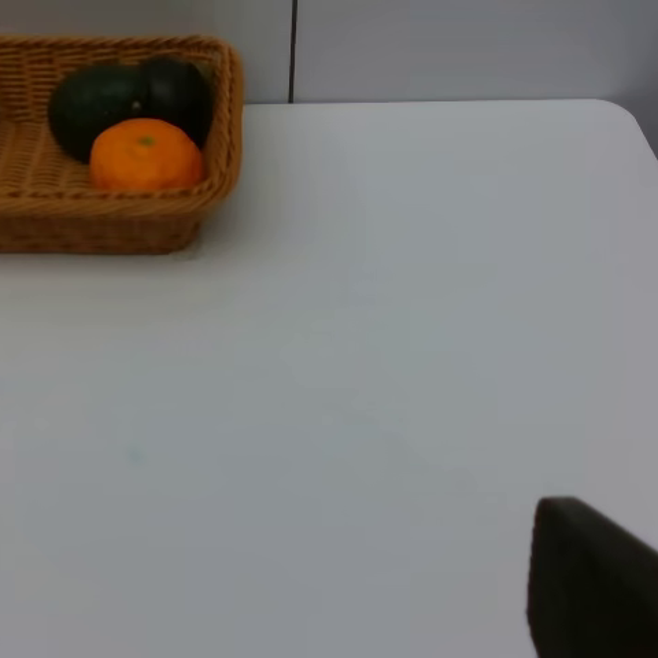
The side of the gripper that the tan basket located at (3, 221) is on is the left.
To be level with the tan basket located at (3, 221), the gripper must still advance 409 millimetres.
